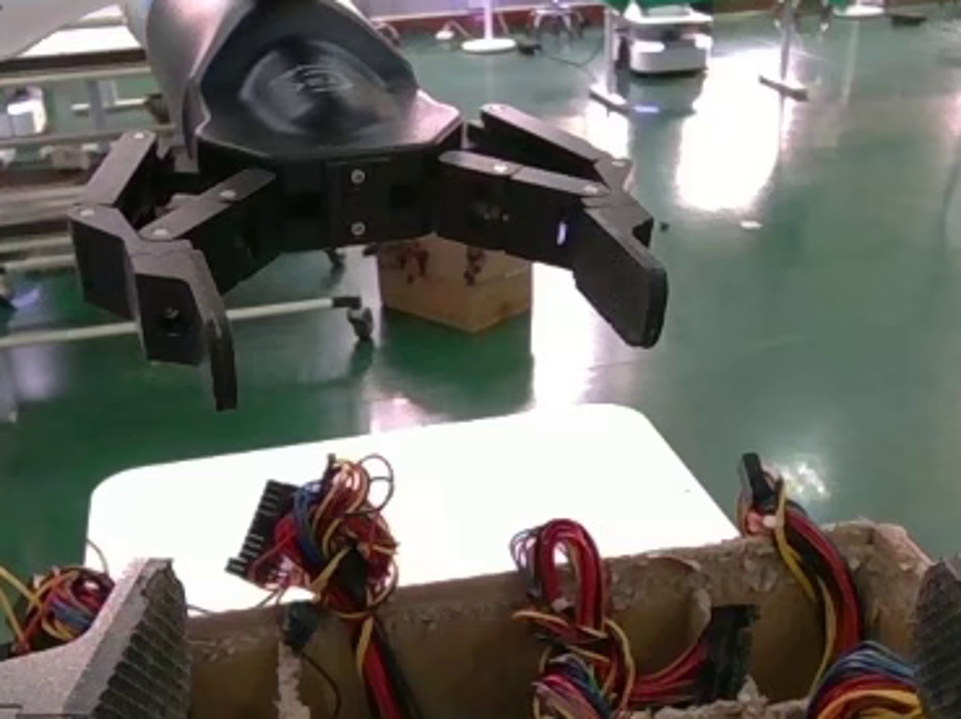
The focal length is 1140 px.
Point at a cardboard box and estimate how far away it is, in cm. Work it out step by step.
Pixel: (459, 285)
Edge pixels: (378, 268), (530, 302)
Size in pixels = sqrt((530 - 378)^2 + (302 - 268)^2) = 156 px
Actual size ≈ 42.5 cm
Depth = focal length * actual size / size in pixels = 1140 * 42.5 / 156 = 310.6 cm
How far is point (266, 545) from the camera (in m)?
0.52
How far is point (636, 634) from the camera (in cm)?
52.4
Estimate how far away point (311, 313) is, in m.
3.22
